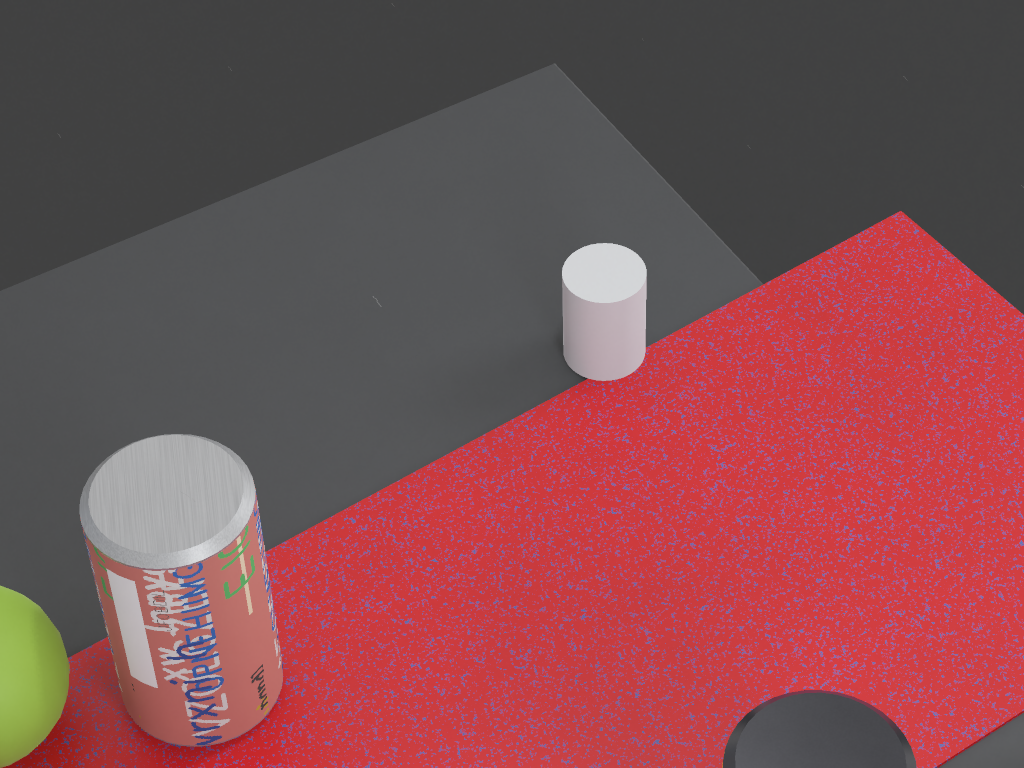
Please tell me the depth of the can at (184, 587) as seen from the camera. Measure in cm. approx. 95.1 cm
Which is closer to where the photo was taken from, pixel (141, 644) or pixel (325, 213)? pixel (141, 644)
Is the cylinder at (604, 311) less than 200 cm from the camera? True or false? true
depth from camera for pixel (21, 624)
Measure in cm. approx. 99.5 cm
Estimate the distance between the camera and pixel (325, 347). Measure in cm. approx. 118.0 cm
What is the range offset of pixel (90, 463) behind pixel (251, 552) in cm? approx. 16.9 cm
How far back from the lens is pixel (153, 521) in cm? approx. 95.1 cm
what's the real distance pixel (325, 347) to the can at (184, 587)
Measure in cm. approx. 24.9 cm
